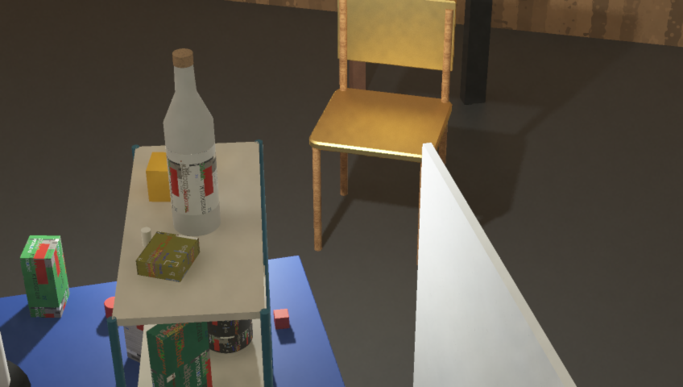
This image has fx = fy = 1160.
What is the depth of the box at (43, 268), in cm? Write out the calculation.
True span ≈ 18.1 cm
Edge pixels: (38, 236), (51, 317)
Span in pixels = sqrt((51 - 38)^2 + (317 - 236)^2) = 82 px
Distance = focal length * true span / span in pixels = 1160 * 18.1 / 82 = 256.0 cm
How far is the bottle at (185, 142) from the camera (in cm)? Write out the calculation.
True span ≈ 7.4 cm
Edge pixels: (165, 144), (214, 140)
Span in pixels = sqrt((214 - 165)^2 + (144 - 140)^2) = 49 px
Distance = focal length * true span / span in pixels = 1160 * 7.4 / 49 = 175.2 cm
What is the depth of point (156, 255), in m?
1.75
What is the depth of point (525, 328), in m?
2.13
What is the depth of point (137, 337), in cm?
237.7
